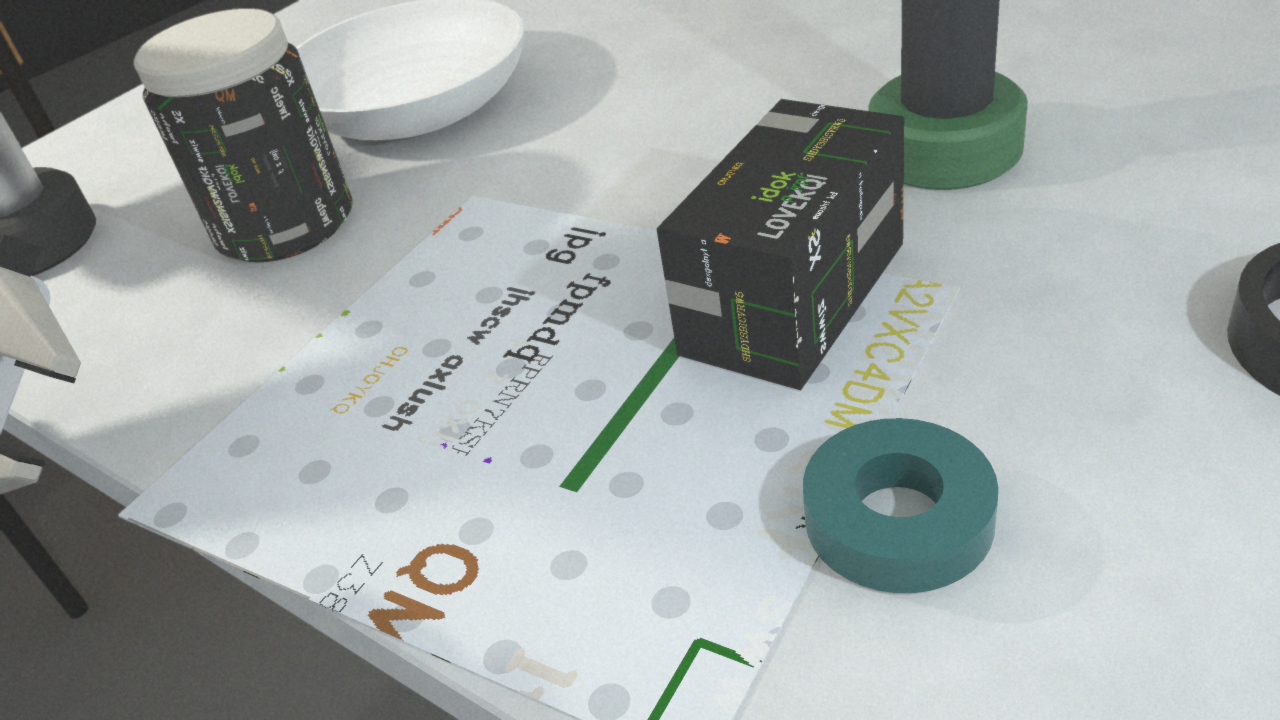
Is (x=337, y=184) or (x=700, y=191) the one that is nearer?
(x=700, y=191)

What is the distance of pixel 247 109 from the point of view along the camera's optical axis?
1.851ft

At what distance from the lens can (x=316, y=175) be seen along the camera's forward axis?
60.8cm

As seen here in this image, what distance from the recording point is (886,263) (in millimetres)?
530

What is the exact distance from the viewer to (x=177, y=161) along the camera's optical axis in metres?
0.589

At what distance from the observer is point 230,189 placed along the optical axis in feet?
1.927

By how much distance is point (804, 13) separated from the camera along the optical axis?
0.775 m

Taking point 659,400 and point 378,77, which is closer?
point 659,400

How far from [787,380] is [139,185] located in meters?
0.486

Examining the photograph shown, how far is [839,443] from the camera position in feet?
1.381

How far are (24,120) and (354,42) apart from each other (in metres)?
2.714

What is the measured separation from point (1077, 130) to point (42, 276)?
23.92 inches

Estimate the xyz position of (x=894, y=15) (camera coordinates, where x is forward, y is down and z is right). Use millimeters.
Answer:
(751, -238, 176)

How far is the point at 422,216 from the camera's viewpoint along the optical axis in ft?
2.095

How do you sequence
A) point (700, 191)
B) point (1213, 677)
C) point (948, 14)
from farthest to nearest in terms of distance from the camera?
1. point (948, 14)
2. point (700, 191)
3. point (1213, 677)

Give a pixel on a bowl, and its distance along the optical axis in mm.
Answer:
(411, 66), 786 mm

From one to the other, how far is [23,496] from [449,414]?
5.276ft

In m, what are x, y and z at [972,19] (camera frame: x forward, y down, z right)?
(0.532, -0.167, 0.163)
